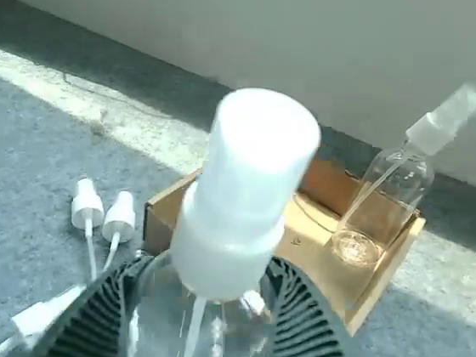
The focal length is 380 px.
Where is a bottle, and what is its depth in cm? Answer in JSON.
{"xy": [399, 177], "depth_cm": 25.8}
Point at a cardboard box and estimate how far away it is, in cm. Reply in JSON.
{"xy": [354, 289], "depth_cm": 28.7}
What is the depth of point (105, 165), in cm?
34.9
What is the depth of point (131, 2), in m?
0.50
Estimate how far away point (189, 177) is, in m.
0.29
